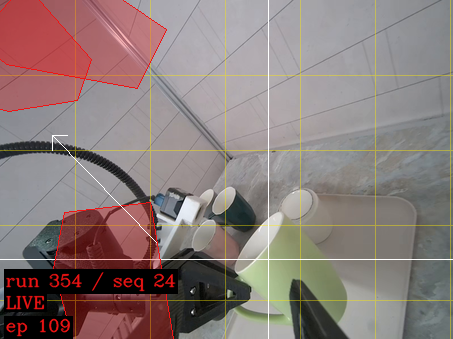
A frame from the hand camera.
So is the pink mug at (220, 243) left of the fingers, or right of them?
left
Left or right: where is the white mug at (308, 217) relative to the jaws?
right
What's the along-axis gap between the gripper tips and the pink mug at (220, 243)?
~290 millimetres
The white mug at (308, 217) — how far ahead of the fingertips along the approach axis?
~224 millimetres
